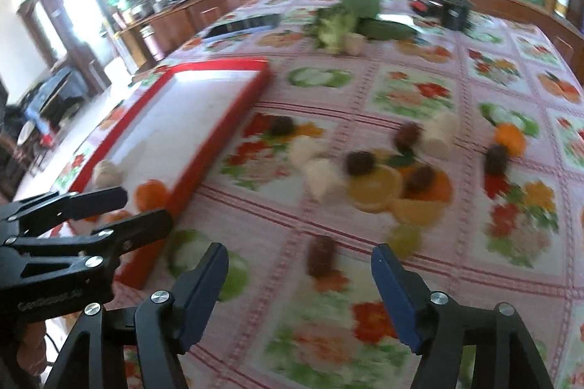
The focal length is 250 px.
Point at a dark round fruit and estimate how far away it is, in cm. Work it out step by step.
Pixel: (359, 163)
Opposite edges: (345, 163), (375, 163)
Size in pixels = 375 - 345 = 30 px
Physical size ≈ 2.4 cm
Distance = focal length · physical size / size in pixels = 250 · 2.4 / 30 = 20.0 cm
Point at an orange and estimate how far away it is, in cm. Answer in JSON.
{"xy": [372, 191], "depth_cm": 19.2}
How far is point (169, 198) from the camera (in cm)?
19.0
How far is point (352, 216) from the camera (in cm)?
18.4
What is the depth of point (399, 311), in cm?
7.7
